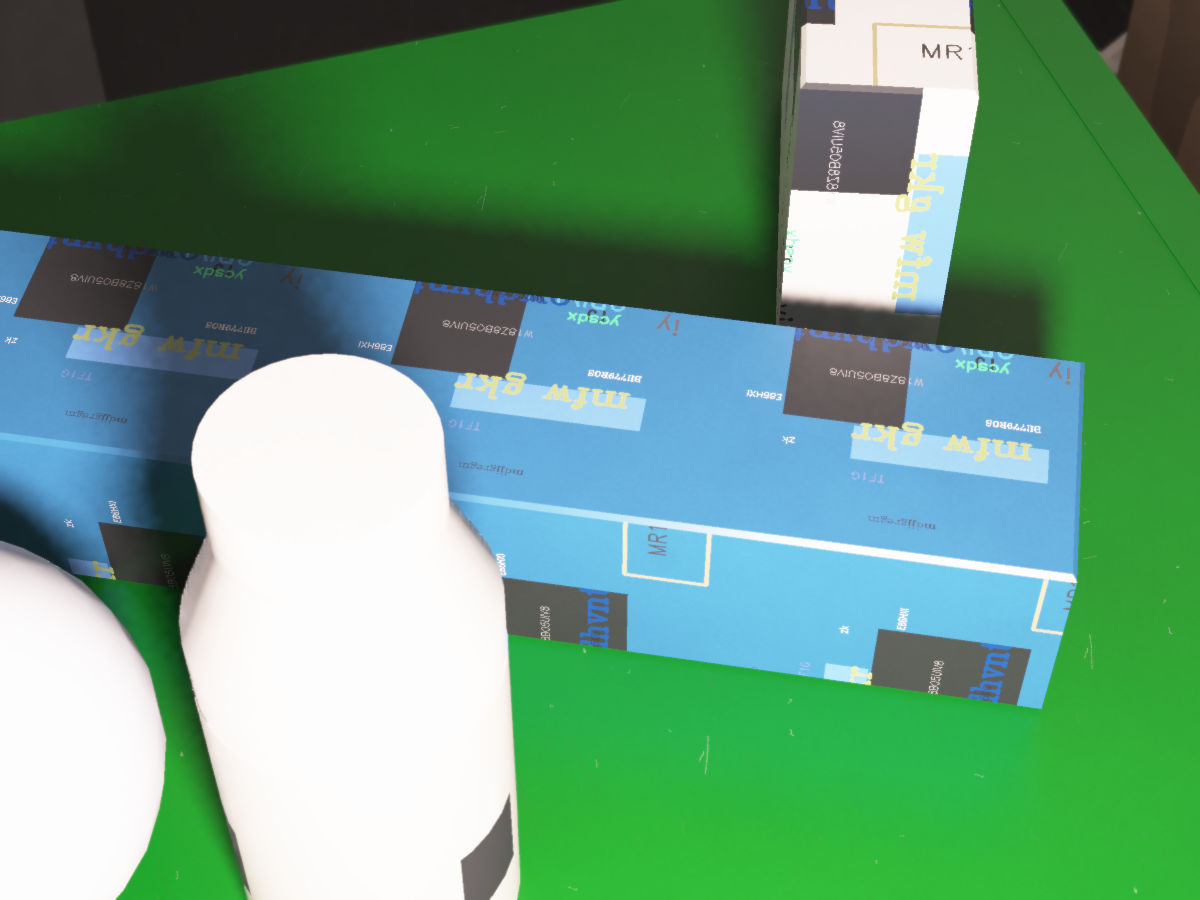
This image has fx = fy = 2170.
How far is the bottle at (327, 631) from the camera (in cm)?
28.1
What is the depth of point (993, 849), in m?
0.343
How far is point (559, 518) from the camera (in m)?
0.342
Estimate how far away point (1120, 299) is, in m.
0.420
